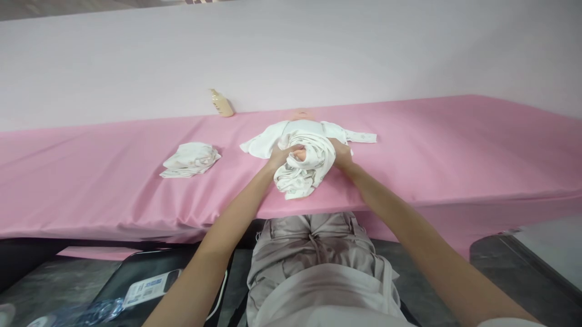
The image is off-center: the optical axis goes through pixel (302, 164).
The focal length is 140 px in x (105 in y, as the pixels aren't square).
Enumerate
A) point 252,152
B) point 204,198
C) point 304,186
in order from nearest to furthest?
point 304,186
point 204,198
point 252,152

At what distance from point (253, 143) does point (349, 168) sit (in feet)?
1.136

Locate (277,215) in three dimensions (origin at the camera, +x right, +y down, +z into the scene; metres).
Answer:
(-0.056, 0.153, 0.320)

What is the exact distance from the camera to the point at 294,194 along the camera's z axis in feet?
0.986

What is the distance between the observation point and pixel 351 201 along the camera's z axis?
1.073 ft

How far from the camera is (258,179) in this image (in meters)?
0.313

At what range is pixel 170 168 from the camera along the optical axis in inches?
16.91

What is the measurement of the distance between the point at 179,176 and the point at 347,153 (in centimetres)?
49.8

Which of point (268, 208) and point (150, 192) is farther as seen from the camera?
point (150, 192)

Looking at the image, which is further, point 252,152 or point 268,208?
point 252,152

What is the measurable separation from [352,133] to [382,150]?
13.0cm

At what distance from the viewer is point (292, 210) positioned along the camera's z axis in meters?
0.322

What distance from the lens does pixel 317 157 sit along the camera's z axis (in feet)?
0.860

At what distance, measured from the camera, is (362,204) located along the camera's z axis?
322 mm

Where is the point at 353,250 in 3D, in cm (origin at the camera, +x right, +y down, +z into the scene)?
(13.4, 29.6, 36.8)

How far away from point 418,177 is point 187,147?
28.10 inches

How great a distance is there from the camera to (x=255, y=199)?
30.5 centimetres

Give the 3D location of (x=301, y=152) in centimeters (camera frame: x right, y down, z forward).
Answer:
(-0.2, -3.1, 27.9)

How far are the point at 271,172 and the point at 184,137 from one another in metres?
0.586

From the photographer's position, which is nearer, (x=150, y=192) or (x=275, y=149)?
(x=275, y=149)

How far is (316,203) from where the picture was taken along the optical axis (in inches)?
12.87

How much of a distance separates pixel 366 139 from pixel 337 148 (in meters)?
0.248

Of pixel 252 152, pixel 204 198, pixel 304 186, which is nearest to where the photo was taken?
pixel 304 186
